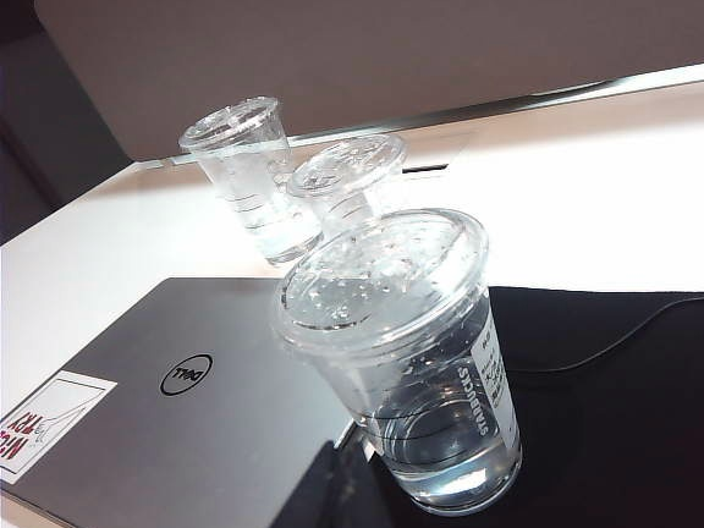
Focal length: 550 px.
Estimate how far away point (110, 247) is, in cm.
78.8
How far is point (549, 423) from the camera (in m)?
0.28
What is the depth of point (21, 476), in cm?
37.4
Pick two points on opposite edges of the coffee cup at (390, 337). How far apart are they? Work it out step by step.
True size ≈ 13.8 cm
Edges: (371, 221), (418, 507)
Size in the image = sqrt((418 - 371)^2 + (507 - 221)^2) = 290 px
